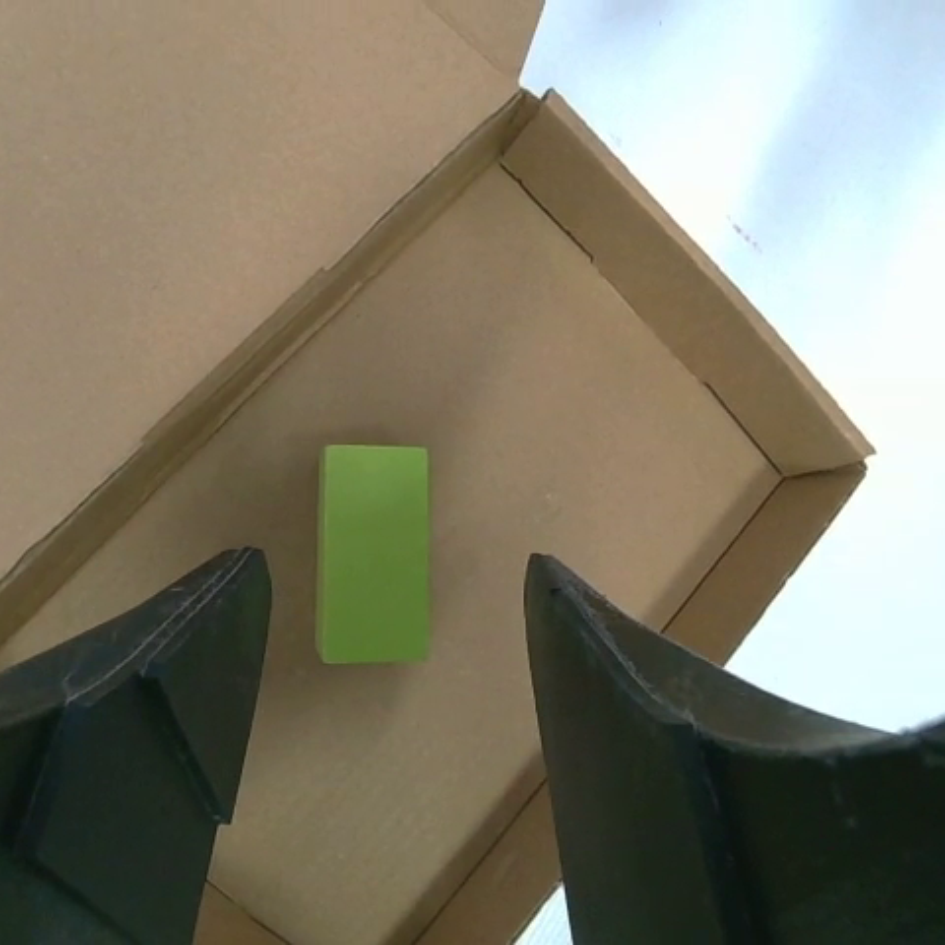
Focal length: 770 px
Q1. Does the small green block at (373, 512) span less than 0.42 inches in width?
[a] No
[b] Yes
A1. [a] No

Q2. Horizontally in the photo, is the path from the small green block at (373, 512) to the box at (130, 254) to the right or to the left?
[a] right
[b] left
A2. [b] left

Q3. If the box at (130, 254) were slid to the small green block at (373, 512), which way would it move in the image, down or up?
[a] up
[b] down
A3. [b] down

